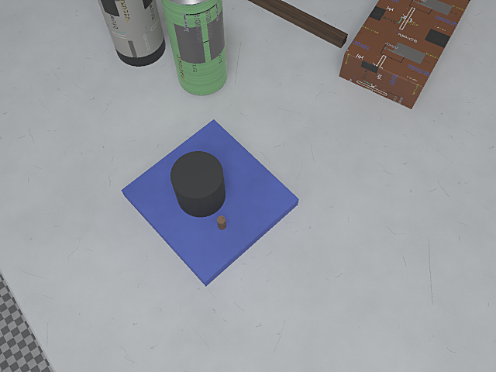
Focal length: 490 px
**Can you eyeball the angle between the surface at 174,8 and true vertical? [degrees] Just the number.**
0

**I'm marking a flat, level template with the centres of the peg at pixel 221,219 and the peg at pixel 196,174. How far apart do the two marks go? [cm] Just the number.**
3.7

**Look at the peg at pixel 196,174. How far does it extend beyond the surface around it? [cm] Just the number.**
4.2

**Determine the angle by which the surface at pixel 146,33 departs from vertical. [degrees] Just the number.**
0

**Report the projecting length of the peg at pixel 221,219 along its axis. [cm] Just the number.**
1.5

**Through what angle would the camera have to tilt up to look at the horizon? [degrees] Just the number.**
65

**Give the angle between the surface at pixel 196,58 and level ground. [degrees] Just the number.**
90

